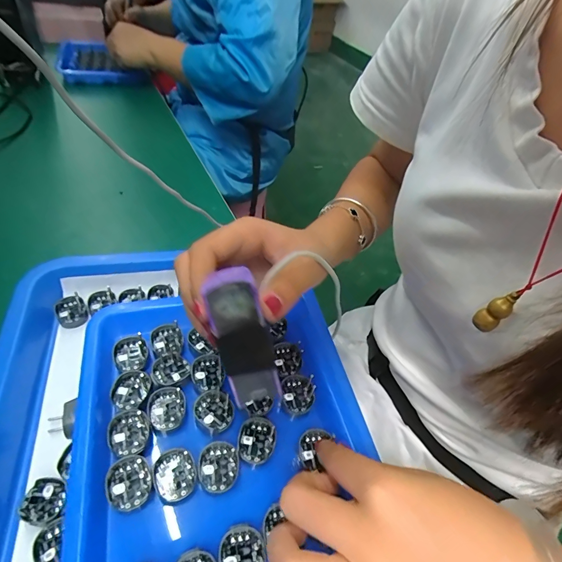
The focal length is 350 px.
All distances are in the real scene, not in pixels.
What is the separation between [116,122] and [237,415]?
0.795 metres

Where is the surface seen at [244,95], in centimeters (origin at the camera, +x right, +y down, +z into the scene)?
(-6.6, -33.3, 63.5)

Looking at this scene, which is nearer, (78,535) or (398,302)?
(78,535)

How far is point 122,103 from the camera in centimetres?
77.4

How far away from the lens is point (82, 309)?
321 millimetres

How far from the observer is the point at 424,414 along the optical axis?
278 millimetres

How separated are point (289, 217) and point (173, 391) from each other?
5.882 ft

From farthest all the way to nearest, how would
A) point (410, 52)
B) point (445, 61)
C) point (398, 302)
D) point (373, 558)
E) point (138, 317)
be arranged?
point (398, 302), point (138, 317), point (410, 52), point (445, 61), point (373, 558)

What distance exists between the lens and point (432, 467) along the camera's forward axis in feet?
0.952

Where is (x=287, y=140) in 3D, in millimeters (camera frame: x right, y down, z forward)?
(18, -381, 959)

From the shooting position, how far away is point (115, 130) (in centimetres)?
82.1

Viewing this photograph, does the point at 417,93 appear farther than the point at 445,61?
Yes

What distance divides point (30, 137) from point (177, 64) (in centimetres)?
46.5

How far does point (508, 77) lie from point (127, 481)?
0.984ft

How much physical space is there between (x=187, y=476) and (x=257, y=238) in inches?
6.04

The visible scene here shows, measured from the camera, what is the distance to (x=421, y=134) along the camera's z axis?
0.236m

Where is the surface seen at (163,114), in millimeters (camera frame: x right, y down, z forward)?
(-301, -428, 904)

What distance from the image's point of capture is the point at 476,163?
0.613 feet

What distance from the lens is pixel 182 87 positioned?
35.86 inches

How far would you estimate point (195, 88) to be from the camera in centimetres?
65.6

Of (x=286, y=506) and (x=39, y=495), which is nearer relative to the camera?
(x=286, y=506)

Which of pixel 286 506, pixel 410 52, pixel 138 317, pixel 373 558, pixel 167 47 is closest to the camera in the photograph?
pixel 373 558

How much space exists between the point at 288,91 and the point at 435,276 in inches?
27.21
